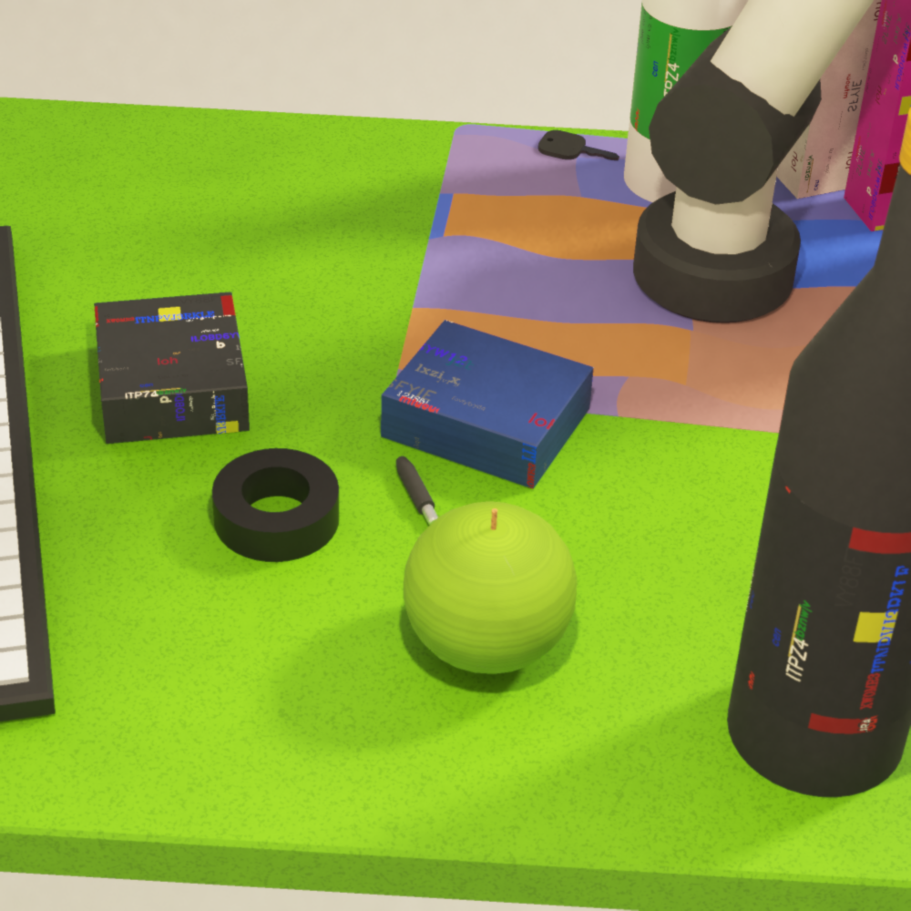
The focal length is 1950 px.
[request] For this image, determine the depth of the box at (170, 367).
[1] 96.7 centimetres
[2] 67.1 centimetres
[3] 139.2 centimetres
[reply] 1
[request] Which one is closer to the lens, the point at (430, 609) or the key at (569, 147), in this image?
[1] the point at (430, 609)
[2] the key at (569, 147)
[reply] 1
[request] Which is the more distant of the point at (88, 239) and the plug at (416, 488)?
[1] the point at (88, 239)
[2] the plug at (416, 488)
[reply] 1
